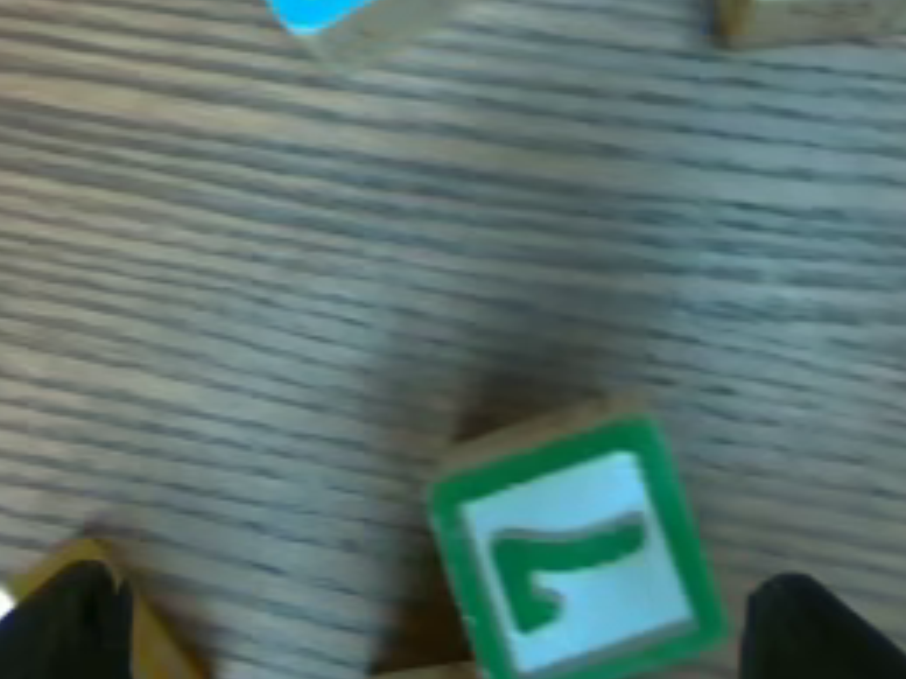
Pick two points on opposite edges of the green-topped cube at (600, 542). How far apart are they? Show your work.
Real size ≈ 2.9 cm
Opposite edges: (457, 590), (685, 514)
Size in the image = √((685 - 457)² + (590 - 514)²) = 240 px
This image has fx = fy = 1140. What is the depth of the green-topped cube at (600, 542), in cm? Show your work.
Depth = focal length × real size / size in the image = 1140 × 2.9 / 240 = 13.8 cm
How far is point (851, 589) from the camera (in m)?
0.16
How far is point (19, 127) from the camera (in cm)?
17.8
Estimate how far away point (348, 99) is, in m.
0.17
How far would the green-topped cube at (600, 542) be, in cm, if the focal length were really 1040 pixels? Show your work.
Depth = focal length × real size / size in the image = 1040 × 2.9 / 240 = 12.6 cm
